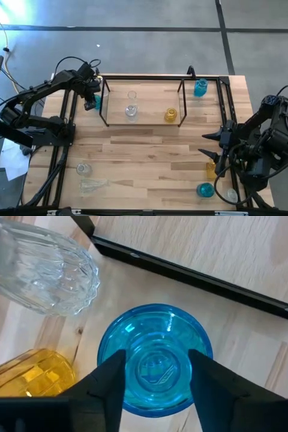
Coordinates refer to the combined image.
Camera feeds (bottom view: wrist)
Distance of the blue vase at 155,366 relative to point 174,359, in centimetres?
About 1 cm apart.
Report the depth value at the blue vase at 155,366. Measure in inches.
Maybe 4 in.
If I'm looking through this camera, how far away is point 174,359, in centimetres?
Roughly 10 cm from the viewpoint.
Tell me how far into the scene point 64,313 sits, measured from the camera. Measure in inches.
It's about 6 in away.
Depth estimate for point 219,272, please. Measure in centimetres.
Depth: 14 cm.
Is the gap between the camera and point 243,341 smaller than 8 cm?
no
